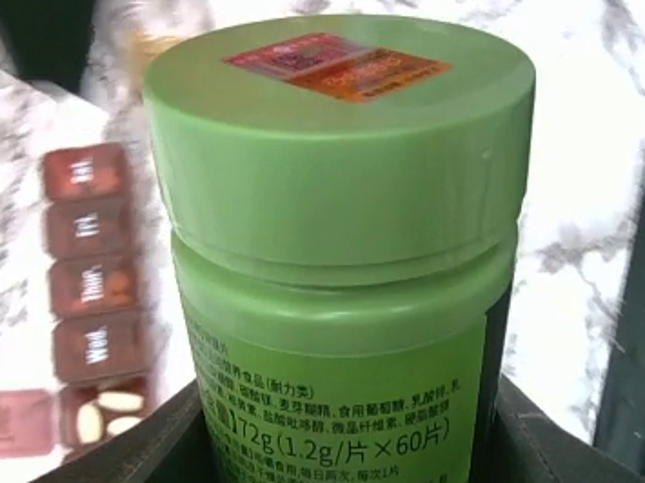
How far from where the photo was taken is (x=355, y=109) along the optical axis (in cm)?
7.7

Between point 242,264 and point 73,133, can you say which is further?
point 73,133

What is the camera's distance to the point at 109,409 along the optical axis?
0.313 meters

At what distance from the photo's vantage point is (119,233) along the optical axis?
0.335 meters

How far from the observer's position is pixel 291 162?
0.074 m

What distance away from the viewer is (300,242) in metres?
0.078

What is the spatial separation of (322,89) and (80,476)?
58 mm

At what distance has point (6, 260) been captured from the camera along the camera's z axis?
35.4cm

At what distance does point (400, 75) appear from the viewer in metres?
0.086

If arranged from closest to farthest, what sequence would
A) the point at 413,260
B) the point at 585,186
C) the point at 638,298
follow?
1. the point at 413,260
2. the point at 638,298
3. the point at 585,186

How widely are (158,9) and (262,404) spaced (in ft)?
0.864

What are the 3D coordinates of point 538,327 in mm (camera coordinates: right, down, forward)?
(106, 42, 337)

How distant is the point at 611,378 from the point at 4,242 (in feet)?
0.983

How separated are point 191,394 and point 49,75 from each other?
5.8 centimetres

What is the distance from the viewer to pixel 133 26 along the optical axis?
32.7cm

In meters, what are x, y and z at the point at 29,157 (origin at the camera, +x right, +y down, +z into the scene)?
(-0.146, -0.042, 0.377)

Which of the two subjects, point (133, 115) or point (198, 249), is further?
point (133, 115)

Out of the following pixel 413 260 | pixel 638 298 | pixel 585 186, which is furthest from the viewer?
pixel 585 186

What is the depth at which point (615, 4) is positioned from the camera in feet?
1.380

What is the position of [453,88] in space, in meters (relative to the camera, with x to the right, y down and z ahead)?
(0.015, -0.017, 0.082)

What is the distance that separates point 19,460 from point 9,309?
0.071 m

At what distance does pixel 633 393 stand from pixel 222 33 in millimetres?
292
